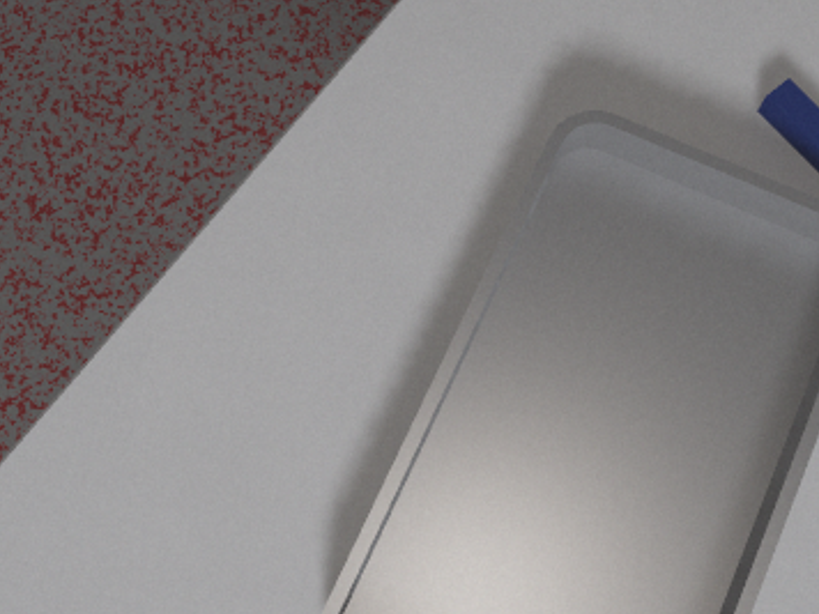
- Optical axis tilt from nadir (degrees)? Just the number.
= 18
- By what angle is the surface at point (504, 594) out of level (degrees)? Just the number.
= 0
